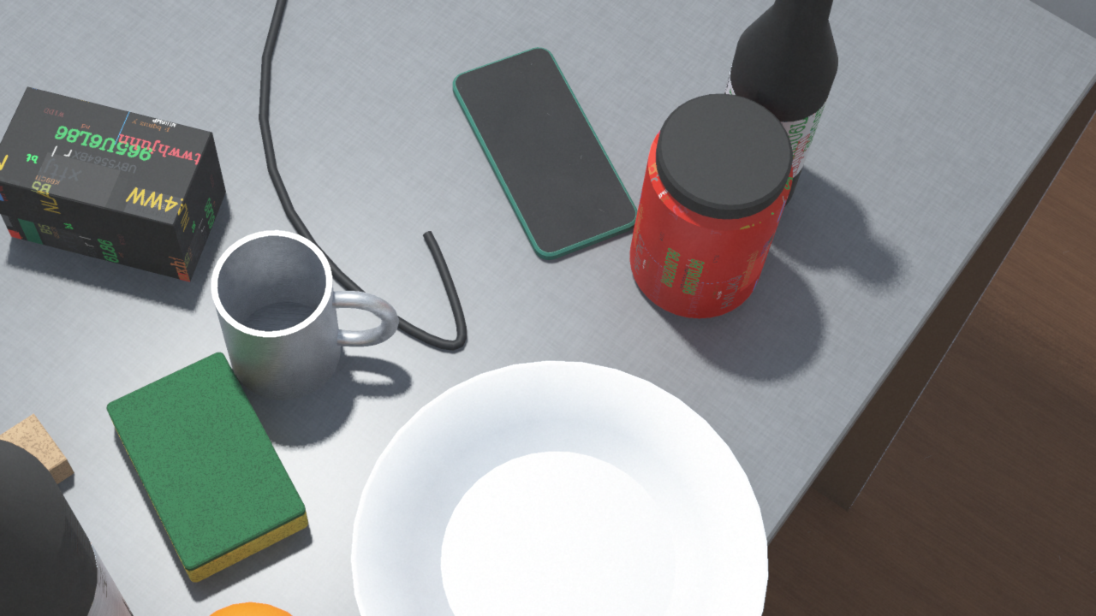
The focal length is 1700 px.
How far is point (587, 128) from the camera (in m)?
1.113
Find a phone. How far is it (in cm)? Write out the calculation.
Location: (545, 153)
Edges: (496, 177), (592, 128)
Size in the image = √((592 - 496)² + (177 - 128)²) = 108 px
Real size ≈ 7.3 cm
Depth = focal length × real size / size in the image = 1700 × 7.3 / 108 = 114.9 cm
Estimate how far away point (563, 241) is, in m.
1.075
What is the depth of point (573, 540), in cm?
99.1
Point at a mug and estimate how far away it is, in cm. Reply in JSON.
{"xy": [282, 299], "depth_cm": 104.8}
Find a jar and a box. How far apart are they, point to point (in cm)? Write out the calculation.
Jar: at (710, 204), depth ≈ 94.3 cm
Box: at (109, 183), depth ≈ 100.3 cm
Gap in the image plane ≈ 34.9 cm
Depth gap = 100.3 - 94.3 = 6.0 cm
Total distance = √(gap in the image plane² + depth gap²) = √(34.9² + 6.0²) = 35.4 cm
